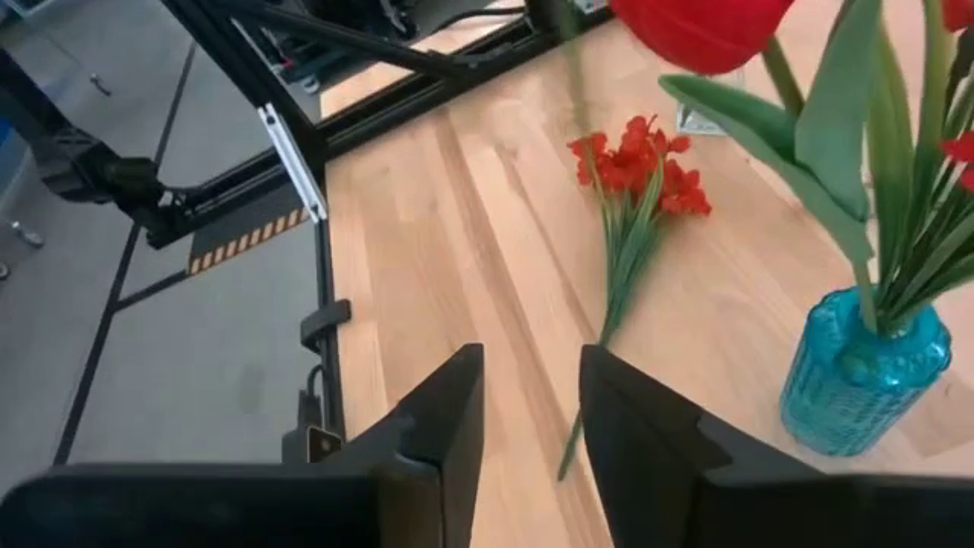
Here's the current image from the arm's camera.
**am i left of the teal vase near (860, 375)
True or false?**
True

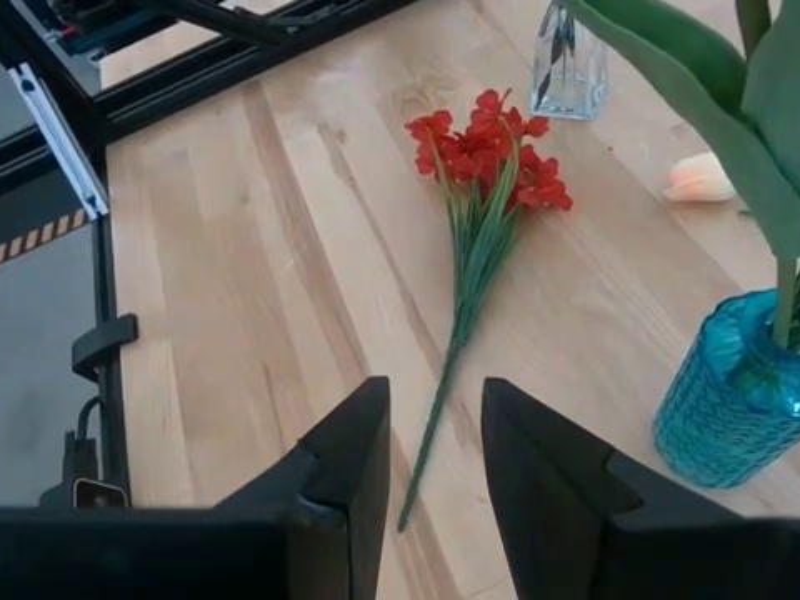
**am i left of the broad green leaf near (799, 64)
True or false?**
True

